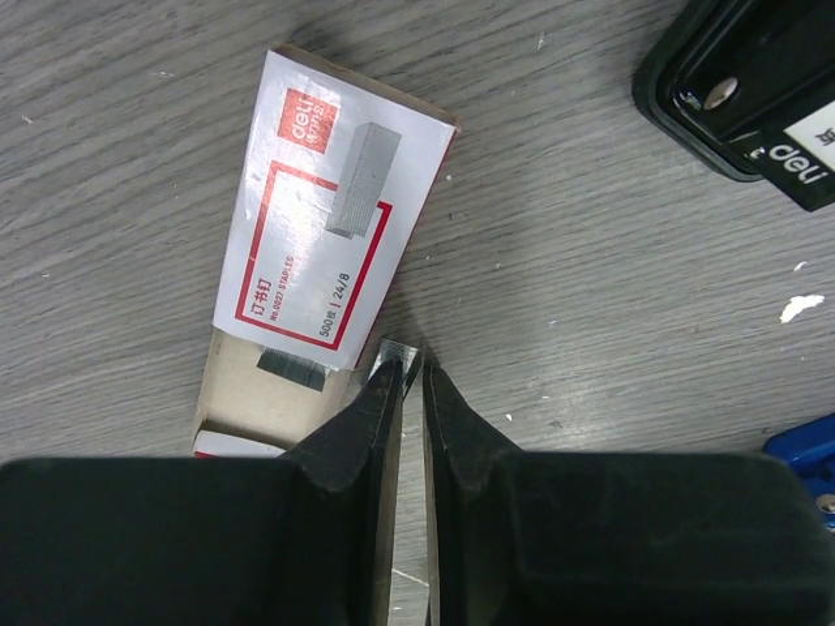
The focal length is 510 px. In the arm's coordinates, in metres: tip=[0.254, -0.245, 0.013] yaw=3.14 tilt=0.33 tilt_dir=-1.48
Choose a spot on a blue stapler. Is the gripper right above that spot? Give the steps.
Blue stapler: pixel (804, 446)
Where the gripper would land: (410, 371)
Offset right in the picture ≈ 0.118 m
Offset up in the picture ≈ -0.018 m
Picture right, in the arm's axes = (cos(yaw), sin(yaw)) = (cos(3.14), sin(3.14)) = (-1.000, 0.002)
Picture up, in the arm's axes = (-sin(yaw), cos(yaw)) = (-0.002, -1.000)
Move = offset right · picture right + offset up · picture up = 0.118 · (-1.000, 0.002) + (-0.018) · (-0.002, -1.000) = (-0.118, 0.018) m
Goal = tip + move = (0.254, -0.245) + (-0.118, 0.018) = (0.136, -0.227) m
Distance to move = √((-0.118)² + 0.018²) = 0.119 m
Lined up (within 0.02 m)? 0.119 ≥ 0.02, so no
